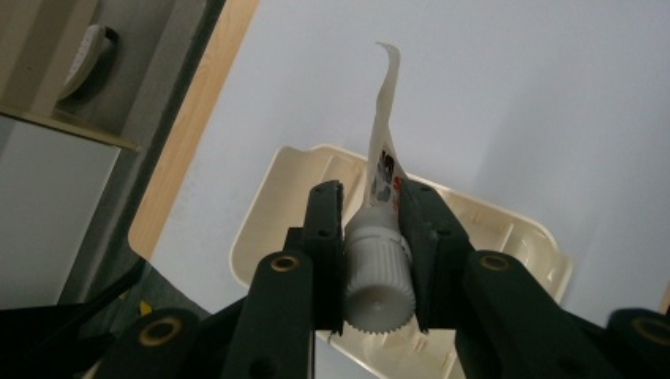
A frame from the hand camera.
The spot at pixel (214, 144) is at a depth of 451 mm.
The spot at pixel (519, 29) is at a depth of 323 mm.
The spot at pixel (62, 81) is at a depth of 1155 mm.
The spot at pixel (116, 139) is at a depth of 1342 mm.
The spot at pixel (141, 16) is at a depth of 1535 mm.
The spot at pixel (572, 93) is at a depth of 297 mm.
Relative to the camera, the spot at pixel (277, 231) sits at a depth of 327 mm.
